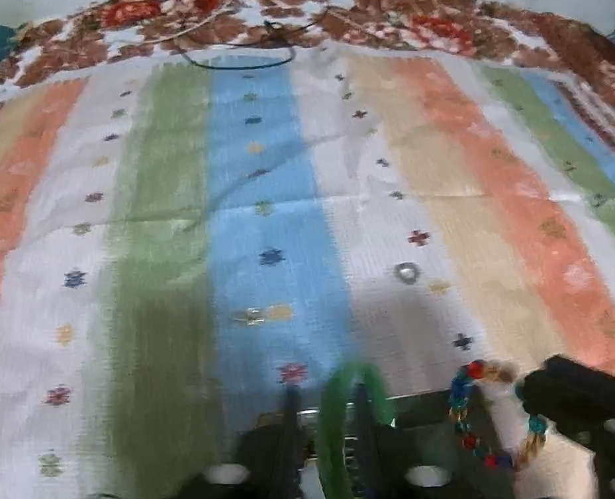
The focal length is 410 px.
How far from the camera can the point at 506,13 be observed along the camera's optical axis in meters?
0.865

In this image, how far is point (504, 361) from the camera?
30.3cm

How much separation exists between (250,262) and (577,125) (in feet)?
2.261

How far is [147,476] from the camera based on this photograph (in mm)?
226

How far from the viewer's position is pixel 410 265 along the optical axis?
0.365m

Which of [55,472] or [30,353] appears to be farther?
[30,353]

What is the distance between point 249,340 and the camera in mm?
309

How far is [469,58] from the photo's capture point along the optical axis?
0.741 meters

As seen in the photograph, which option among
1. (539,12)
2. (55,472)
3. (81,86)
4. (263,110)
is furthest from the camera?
(539,12)

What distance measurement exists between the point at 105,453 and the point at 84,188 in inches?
11.83

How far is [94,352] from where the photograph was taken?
0.287m

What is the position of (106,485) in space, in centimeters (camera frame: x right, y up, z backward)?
(-14.0, -15.4, -21.7)

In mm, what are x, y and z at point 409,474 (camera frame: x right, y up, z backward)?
(20, -44, -69)

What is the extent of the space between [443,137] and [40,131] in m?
0.579

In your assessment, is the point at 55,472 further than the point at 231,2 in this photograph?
No

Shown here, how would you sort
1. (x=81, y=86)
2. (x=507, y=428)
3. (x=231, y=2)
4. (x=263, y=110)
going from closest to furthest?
(x=507, y=428) → (x=263, y=110) → (x=81, y=86) → (x=231, y=2)

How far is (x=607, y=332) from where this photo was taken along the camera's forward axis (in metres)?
0.330

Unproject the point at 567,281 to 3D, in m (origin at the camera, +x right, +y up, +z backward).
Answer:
(0.278, -0.027, -0.372)

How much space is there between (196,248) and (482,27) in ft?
2.825

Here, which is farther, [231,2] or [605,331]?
[231,2]

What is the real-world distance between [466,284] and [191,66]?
549 millimetres

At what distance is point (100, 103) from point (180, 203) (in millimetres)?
291

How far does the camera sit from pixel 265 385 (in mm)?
284
